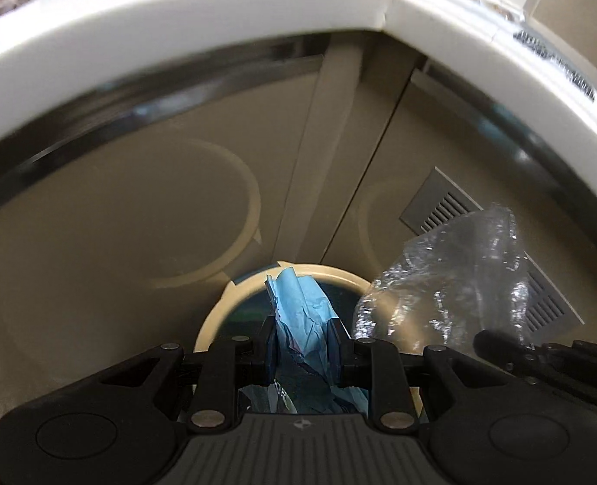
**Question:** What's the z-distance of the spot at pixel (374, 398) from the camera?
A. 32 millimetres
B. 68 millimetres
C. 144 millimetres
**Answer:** B. 68 millimetres

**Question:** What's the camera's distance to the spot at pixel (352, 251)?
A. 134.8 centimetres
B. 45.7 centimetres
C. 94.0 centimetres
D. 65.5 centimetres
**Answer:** B. 45.7 centimetres

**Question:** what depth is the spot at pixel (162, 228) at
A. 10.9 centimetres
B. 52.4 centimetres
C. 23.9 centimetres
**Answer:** C. 23.9 centimetres

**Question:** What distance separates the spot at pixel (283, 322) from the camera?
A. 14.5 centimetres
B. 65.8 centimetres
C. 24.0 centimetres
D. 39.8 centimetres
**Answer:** A. 14.5 centimetres

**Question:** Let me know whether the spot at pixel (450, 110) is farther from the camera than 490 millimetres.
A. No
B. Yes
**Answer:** A. No

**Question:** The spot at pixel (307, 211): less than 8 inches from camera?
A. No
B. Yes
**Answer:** A. No

